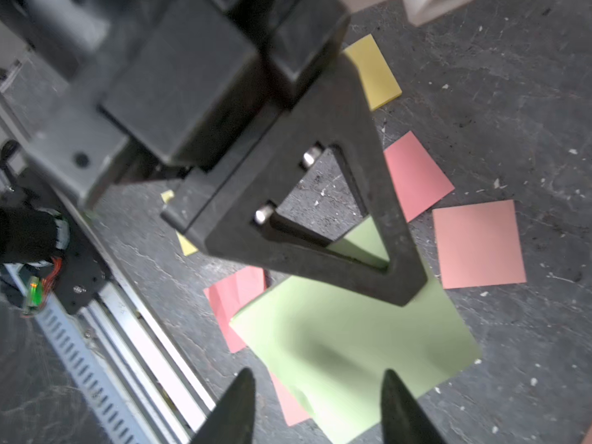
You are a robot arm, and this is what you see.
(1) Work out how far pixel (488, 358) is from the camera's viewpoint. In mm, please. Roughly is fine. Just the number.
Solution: 260
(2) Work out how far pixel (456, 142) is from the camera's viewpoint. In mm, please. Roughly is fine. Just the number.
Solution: 286
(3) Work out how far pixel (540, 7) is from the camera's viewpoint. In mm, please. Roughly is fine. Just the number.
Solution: 275
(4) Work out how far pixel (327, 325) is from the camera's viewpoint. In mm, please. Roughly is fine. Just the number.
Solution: 111
